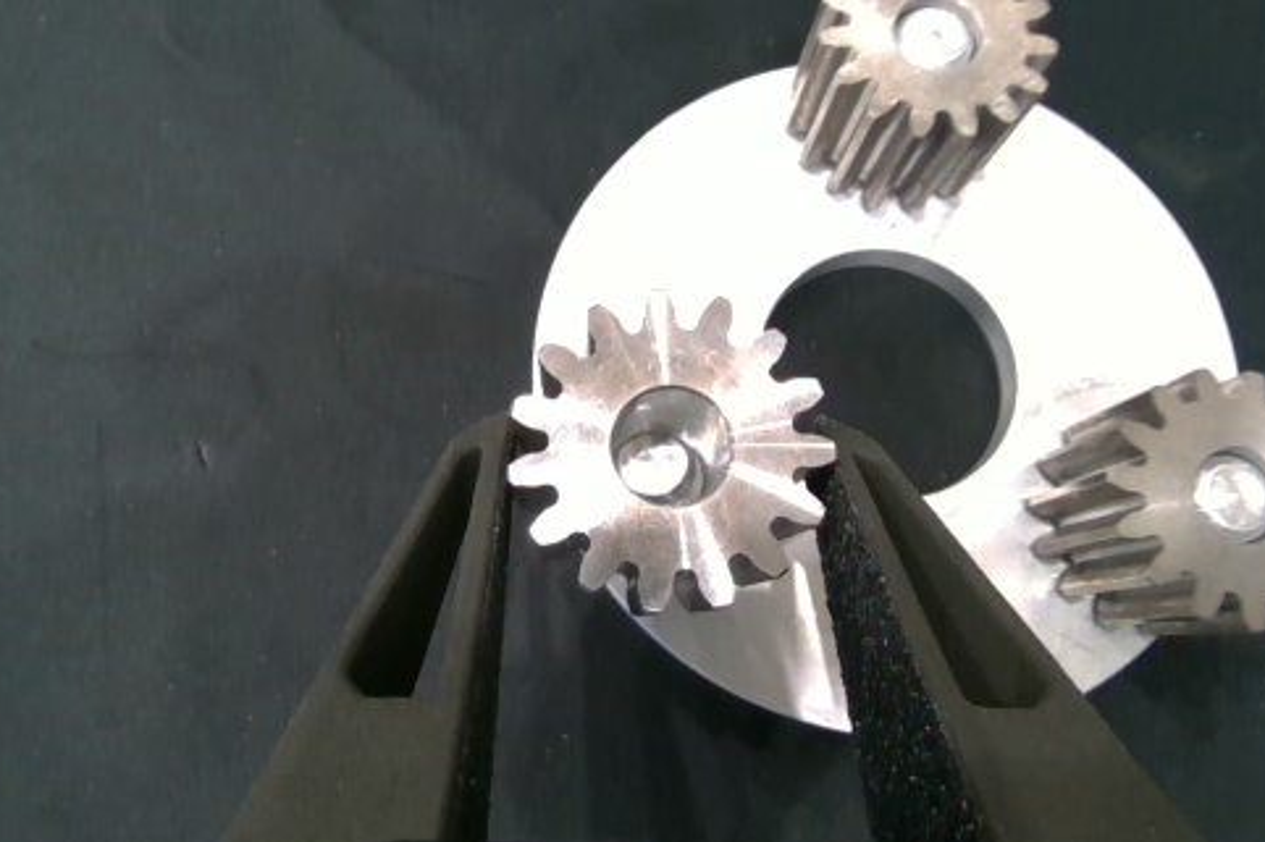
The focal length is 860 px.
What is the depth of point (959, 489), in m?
0.160
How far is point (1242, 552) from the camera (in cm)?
13.4
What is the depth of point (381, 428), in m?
0.172
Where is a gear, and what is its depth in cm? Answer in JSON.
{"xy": [917, 87], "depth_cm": 15.1}
